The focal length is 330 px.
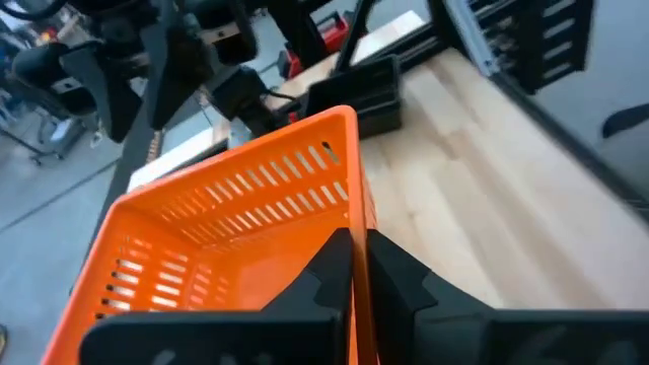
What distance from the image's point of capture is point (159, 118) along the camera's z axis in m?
0.238

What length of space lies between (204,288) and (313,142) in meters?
0.117

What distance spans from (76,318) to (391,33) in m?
0.653

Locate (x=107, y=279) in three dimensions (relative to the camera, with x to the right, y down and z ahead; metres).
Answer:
(-0.113, 0.048, 0.168)

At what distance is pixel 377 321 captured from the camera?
8.2cm

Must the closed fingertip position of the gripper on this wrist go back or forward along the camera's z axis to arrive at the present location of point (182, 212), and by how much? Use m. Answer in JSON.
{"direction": "forward", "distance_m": 0.083}

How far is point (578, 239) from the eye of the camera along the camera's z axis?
0.309 meters

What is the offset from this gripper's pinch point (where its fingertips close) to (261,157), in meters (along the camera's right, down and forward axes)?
(-0.044, -0.033, 0.056)

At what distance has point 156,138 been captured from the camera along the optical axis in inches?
114.63

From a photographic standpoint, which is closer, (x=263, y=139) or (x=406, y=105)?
(x=263, y=139)

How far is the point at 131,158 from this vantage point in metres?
2.974

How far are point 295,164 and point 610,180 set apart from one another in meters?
0.339

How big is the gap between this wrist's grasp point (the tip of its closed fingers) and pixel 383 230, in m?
0.309

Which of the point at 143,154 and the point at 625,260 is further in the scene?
the point at 143,154

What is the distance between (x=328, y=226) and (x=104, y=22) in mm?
243

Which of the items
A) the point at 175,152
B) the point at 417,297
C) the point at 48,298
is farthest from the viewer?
the point at 48,298

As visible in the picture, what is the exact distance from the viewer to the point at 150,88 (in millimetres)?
241

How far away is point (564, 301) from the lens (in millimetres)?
287

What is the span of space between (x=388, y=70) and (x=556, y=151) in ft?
0.857

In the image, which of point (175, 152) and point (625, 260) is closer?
point (625, 260)

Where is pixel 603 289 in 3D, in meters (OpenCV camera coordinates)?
(0.238, 0.089, 0.280)

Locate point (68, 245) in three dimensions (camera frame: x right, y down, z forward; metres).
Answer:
(-2.077, 0.482, 2.603)

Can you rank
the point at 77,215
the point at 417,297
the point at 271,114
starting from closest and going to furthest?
1. the point at 417,297
2. the point at 271,114
3. the point at 77,215

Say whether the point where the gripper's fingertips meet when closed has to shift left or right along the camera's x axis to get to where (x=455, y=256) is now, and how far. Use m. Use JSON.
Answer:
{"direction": "right", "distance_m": 0.128}

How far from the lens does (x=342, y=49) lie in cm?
52.9

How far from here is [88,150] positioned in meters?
3.605

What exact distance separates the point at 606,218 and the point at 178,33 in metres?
0.410
